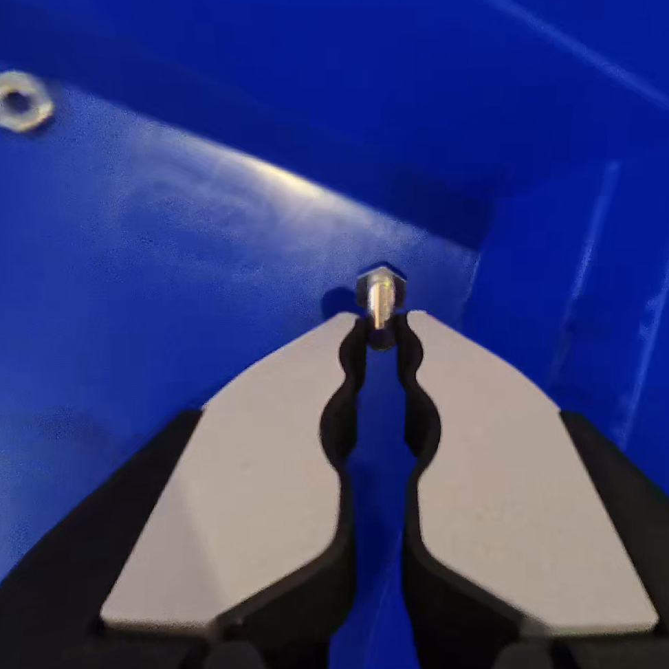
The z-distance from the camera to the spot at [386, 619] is 18 cm.
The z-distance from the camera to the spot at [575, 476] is 8 cm.
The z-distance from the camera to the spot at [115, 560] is 7 cm.
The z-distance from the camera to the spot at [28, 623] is 6 cm.
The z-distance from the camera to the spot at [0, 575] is 16 cm.
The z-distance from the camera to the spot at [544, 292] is 15 cm.
